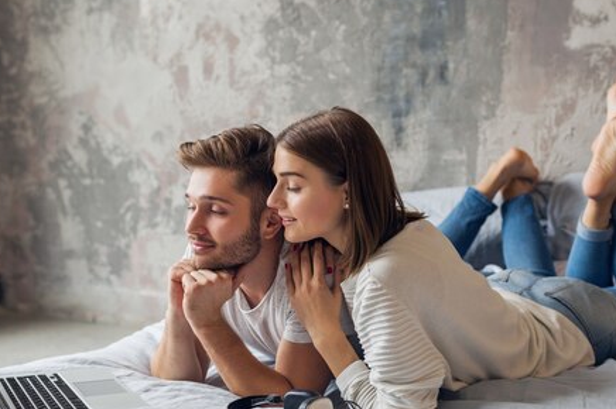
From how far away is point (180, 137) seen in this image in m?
3.76

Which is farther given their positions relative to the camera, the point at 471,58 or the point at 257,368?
the point at 471,58

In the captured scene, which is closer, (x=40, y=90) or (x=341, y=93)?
(x=341, y=93)

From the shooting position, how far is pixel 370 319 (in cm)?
150

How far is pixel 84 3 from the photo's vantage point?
389cm

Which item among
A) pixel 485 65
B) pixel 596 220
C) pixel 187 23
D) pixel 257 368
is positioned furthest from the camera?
pixel 187 23

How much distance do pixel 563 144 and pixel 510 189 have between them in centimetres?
38

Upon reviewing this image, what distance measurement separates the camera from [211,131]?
370cm

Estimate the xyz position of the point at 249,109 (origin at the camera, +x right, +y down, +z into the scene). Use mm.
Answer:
(-240, -391, 3585)

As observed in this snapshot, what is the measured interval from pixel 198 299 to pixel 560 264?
130 cm

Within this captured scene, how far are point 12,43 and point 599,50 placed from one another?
8.70 ft

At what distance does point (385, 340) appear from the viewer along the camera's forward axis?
148cm

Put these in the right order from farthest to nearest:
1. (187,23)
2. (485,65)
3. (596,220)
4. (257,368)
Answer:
1. (187,23)
2. (485,65)
3. (596,220)
4. (257,368)

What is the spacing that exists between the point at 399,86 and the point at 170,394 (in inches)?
71.2

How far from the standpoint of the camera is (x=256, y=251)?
184 centimetres

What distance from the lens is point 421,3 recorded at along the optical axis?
317 centimetres

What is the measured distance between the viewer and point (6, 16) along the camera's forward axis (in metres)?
4.09

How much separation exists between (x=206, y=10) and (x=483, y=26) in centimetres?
118

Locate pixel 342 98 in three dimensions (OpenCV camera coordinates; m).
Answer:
(0.13, -0.41, 3.37)

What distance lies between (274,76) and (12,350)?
1.58 meters

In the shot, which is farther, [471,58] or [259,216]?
[471,58]

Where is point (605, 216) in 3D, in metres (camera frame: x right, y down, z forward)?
(0.77, 0.03, 2.25)

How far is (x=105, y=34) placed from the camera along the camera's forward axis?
12.7ft
